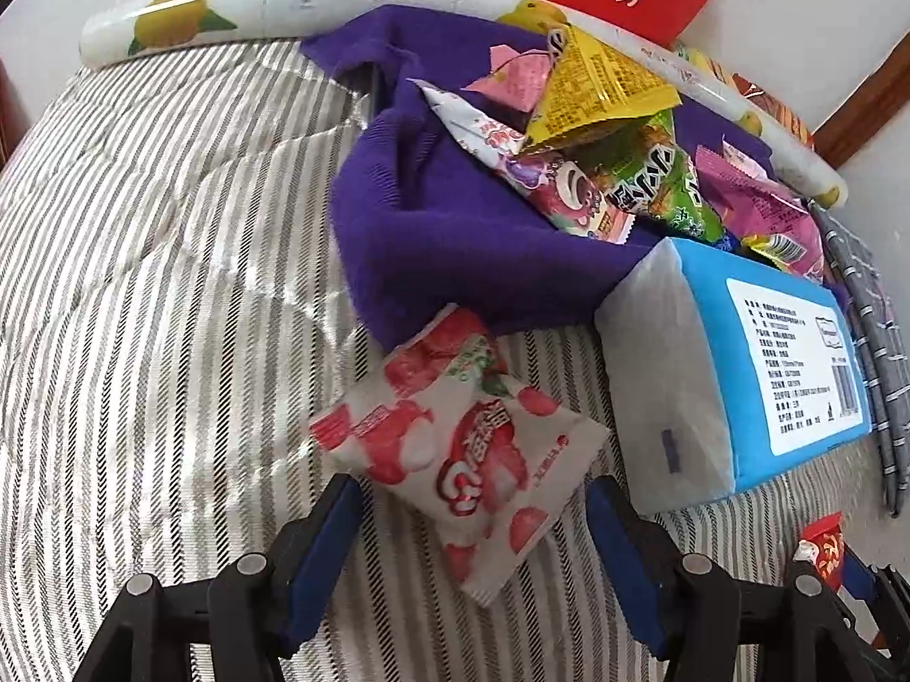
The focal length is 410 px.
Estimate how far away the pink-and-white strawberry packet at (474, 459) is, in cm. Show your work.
True span ≈ 7.1 cm
Edges: (374, 373), (551, 524)
Apparent span = sqrt((551 - 374)^2 + (524 - 373)^2) = 233 px
Distance = focal length * true span / apparent span = 410 * 7.1 / 233 = 12.5 cm
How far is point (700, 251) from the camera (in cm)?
12.5
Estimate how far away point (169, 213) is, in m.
0.131
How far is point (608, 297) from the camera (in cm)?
15.9
